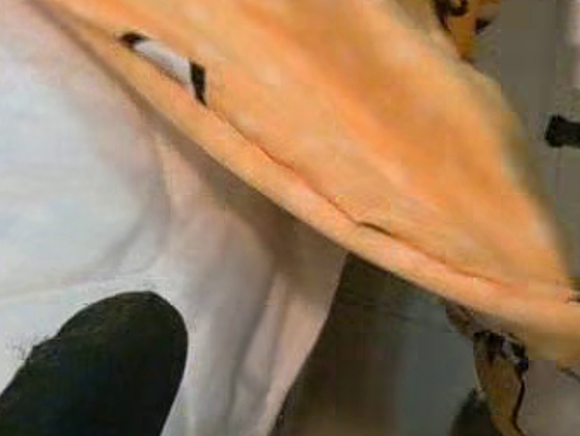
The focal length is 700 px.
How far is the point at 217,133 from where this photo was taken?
0.277 meters

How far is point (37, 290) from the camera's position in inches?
10.68

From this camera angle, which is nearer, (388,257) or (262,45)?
(388,257)

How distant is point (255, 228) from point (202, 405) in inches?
3.25

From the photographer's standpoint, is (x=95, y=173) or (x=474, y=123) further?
(x=95, y=173)

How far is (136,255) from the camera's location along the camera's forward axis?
291 millimetres

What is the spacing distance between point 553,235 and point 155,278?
0.157 meters

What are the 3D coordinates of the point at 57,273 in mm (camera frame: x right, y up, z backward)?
(-89, -22, -277)

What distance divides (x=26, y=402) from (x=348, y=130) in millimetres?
209

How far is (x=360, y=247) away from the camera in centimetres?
24.5

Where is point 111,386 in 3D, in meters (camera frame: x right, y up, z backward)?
(-0.020, -0.019, -0.077)

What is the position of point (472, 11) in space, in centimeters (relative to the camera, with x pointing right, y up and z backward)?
(12.6, 14.1, -48.5)

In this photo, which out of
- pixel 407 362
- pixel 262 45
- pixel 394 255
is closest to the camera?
pixel 394 255

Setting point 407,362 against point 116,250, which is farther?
point 407,362

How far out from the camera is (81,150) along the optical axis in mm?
302

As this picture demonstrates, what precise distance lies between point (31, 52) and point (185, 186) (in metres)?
0.089

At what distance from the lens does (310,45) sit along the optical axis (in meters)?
0.281

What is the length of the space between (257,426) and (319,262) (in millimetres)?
85

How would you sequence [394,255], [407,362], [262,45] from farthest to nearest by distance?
1. [407,362]
2. [262,45]
3. [394,255]

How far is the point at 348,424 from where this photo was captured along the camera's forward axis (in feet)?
2.755

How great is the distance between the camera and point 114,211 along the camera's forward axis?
0.294m

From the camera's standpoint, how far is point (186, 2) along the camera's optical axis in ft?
0.955

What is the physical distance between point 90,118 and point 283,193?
0.100 m
